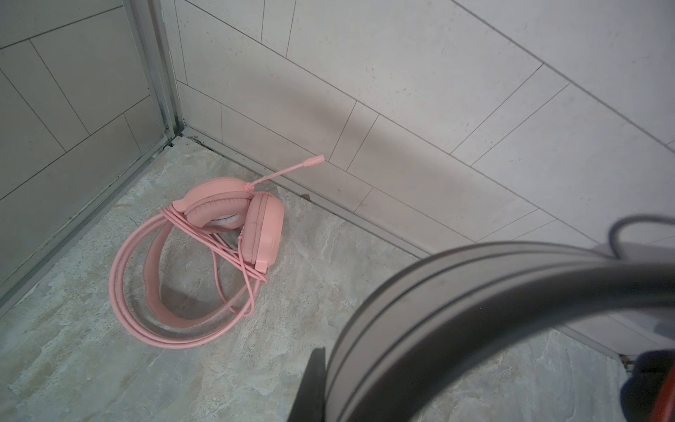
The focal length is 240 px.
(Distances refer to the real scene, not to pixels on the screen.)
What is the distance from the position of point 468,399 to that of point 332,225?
368mm

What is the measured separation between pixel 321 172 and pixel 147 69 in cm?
31.8

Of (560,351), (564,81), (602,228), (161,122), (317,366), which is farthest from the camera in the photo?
(560,351)

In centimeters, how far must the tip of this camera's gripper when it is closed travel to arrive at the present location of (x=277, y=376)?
28.1

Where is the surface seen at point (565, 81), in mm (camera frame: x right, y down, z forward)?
(258, -144, 254)

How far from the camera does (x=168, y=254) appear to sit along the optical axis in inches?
13.66

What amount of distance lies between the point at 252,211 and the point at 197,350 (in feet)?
0.605

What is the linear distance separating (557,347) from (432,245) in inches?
13.80

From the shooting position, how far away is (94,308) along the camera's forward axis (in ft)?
0.962

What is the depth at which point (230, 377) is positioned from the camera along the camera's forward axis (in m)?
0.308

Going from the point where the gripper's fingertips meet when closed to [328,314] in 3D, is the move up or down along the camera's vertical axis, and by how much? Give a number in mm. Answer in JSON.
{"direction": "down", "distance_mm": 87}

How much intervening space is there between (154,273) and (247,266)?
0.115 m

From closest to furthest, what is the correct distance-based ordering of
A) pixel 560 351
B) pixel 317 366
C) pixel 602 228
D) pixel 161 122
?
pixel 317 366
pixel 602 228
pixel 161 122
pixel 560 351

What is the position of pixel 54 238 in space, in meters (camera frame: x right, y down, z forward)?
(-0.395, 0.017, 0.342)

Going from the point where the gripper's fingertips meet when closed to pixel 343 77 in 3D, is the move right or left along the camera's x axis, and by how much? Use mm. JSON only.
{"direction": "right", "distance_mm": 25}

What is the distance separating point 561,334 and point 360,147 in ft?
2.050

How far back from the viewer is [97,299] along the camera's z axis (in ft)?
0.978

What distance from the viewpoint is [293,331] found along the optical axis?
1.173ft

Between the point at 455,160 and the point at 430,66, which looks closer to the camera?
the point at 430,66

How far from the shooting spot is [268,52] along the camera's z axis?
1.076 ft

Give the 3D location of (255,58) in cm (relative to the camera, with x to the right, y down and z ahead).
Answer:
(-10.2, -22.4, 34.0)

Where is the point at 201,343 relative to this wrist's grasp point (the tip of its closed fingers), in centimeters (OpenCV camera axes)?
(-15.8, 9.0, 20.6)

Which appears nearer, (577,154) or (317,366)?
(317,366)

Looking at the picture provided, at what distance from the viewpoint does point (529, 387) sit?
454 millimetres

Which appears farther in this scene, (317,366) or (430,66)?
(430,66)

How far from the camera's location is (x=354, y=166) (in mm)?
432

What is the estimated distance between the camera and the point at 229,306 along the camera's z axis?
325mm
